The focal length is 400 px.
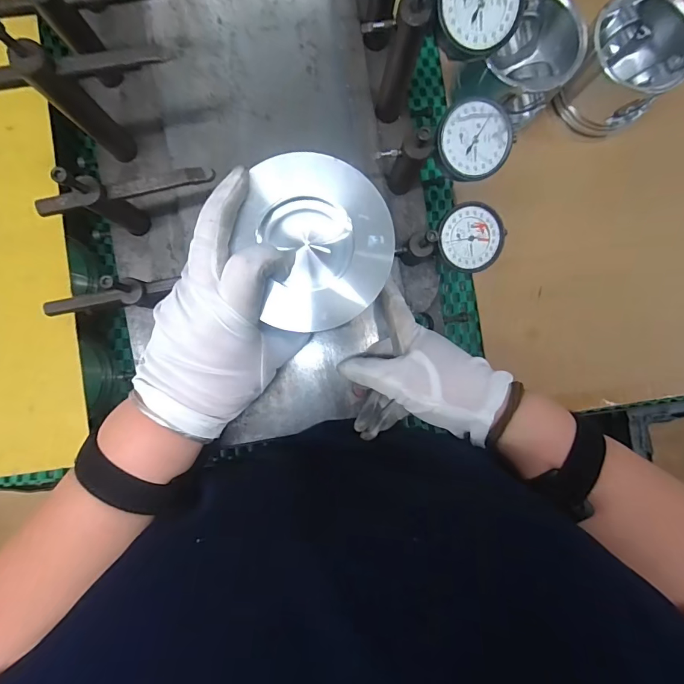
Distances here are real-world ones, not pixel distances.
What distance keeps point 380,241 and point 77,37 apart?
27.6cm

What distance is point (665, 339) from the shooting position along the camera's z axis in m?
0.498

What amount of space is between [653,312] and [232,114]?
21.29 inches

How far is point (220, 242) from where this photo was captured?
0.236 meters

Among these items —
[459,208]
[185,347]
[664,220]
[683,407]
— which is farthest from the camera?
[683,407]

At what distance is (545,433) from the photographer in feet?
0.863

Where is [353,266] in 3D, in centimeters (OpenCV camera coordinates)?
(0.8, -4.8, 25.5)

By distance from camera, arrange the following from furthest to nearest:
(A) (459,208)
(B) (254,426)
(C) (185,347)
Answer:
(B) (254,426) → (A) (459,208) → (C) (185,347)

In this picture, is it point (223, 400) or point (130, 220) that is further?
point (130, 220)

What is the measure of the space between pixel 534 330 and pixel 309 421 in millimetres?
312

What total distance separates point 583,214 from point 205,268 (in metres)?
0.521

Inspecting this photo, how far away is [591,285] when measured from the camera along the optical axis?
0.518m

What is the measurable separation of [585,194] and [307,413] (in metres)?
0.481

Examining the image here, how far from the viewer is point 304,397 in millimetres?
351

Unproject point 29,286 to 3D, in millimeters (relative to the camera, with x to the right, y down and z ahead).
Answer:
(-307, -54, 394)

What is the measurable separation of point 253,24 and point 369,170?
0.528ft

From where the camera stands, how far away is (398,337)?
0.301 metres

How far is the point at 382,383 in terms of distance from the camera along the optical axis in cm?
28.0

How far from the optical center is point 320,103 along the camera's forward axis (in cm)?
34.8

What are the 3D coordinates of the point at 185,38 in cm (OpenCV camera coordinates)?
(-13.5, -26.2, 34.7)

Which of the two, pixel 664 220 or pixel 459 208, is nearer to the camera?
pixel 459 208

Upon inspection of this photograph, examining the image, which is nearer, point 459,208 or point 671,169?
point 459,208

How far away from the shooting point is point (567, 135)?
0.513 metres
